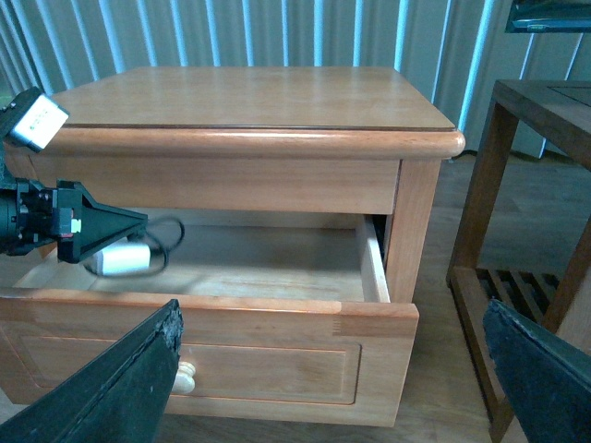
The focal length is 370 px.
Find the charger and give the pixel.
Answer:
[124, 258]

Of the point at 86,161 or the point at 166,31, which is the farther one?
the point at 166,31

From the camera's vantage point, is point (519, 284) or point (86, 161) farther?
point (519, 284)

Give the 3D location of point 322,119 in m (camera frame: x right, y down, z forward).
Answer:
(0.026, -0.104, 0.359)

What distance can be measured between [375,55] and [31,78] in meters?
1.525

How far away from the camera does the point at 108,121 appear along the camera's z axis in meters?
0.357

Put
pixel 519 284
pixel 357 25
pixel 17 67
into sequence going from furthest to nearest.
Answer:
1. pixel 17 67
2. pixel 357 25
3. pixel 519 284

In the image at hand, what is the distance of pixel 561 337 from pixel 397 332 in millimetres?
291

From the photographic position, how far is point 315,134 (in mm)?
338

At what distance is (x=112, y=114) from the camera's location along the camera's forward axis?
38.2cm

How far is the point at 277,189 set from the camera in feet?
1.233

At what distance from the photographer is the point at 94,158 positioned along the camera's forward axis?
1.199 ft

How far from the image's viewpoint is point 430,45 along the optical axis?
1.386 m

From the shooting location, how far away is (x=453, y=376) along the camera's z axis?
674 millimetres

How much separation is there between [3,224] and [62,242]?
3.4cm

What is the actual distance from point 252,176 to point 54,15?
5.580 feet

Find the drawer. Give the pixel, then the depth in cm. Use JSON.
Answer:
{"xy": [268, 262], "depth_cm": 49.0}

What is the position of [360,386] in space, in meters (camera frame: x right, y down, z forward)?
(0.055, 0.136, 0.311)

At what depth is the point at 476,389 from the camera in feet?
2.136
